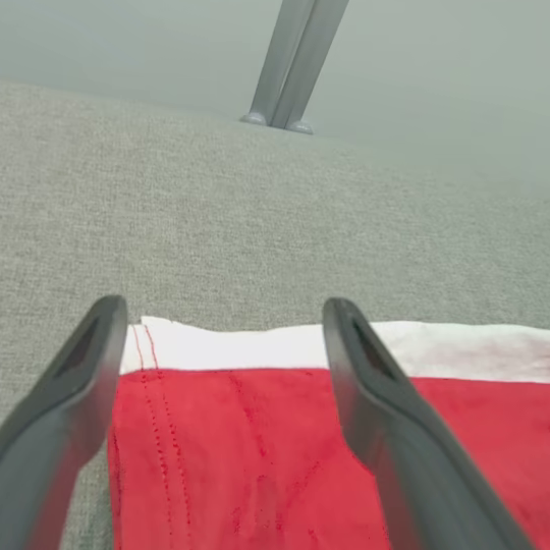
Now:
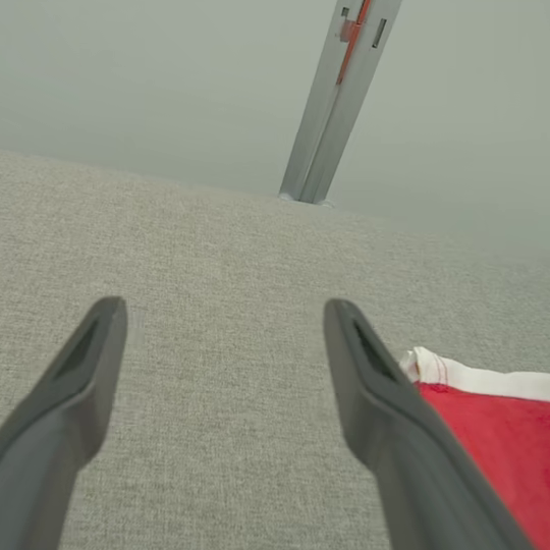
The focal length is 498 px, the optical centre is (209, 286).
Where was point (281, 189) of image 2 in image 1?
[251, 109]
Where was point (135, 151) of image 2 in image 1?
[80, 62]
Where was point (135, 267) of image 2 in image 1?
[61, 229]
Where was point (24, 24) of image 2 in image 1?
out of view
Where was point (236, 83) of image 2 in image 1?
out of view
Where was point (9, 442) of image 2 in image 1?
on the gripper
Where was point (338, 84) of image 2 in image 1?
out of view
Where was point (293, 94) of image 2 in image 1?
out of view
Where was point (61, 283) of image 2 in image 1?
out of view
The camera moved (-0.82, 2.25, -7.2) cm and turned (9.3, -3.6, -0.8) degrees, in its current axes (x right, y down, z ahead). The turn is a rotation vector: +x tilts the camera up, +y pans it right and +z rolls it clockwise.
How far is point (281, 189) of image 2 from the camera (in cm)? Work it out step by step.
In image 1: (251, 109)
Lens distortion: small
With the camera's turn undone = (251, 109) rotated by (-9.3, 3.6, 0.8) degrees = (282, 196)
Disparity in y = 196 - 189 = 7 px, too small to triangulate
Depth ≈ 76.9 cm
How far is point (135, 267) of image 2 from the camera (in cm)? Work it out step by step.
In image 1: (61, 229)
Lens distortion: small
With the camera's turn undone = (61, 229) rotated by (-9.3, 3.6, 0.8) degrees = (95, 309)
Disparity in y = 309 - 267 = 42 px
Pixels from centre = 309 - 286 = 23 px
Depth = (focal length × move down - pixels from centre × move ahead) / disparity = (498 × 2.25 - 23 × (-7.2)) / 42 = (1120.5 - (-165.6)) / 42 = 1286.1 / 42 = 30.6 cm
